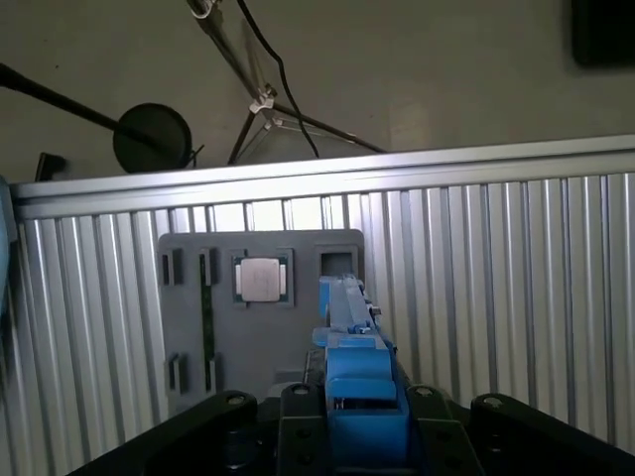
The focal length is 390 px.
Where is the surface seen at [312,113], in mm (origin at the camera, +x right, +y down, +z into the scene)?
(-14, -384, 1158)

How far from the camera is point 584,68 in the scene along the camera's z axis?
3.757 ft

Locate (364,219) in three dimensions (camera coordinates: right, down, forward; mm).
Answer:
(48, -24, 394)

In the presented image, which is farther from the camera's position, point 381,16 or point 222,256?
point 381,16

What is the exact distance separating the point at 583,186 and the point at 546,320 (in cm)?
14.1

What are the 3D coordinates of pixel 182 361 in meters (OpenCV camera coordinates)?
(-0.133, 0.116, 0.386)

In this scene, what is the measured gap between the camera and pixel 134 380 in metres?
0.40

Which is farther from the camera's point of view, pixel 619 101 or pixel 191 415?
pixel 619 101

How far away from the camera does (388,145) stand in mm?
1160

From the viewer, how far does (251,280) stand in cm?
37.6

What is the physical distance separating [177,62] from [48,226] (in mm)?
930

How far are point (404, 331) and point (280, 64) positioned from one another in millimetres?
970

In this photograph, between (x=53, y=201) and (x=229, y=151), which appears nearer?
(x=53, y=201)

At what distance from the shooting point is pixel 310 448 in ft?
0.27

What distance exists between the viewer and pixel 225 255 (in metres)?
0.39

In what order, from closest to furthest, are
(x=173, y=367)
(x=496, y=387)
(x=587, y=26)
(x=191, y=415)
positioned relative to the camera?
(x=191, y=415), (x=173, y=367), (x=496, y=387), (x=587, y=26)

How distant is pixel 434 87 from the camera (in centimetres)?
115.1

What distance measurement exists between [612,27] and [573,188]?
3.456 ft

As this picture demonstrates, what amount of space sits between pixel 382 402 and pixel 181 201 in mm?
332

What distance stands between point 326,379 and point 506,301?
0.34 meters

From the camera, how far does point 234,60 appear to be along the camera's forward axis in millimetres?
581

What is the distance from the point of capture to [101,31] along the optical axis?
1.15 metres

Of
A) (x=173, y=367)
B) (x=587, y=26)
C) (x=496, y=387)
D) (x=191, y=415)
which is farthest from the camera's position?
(x=587, y=26)
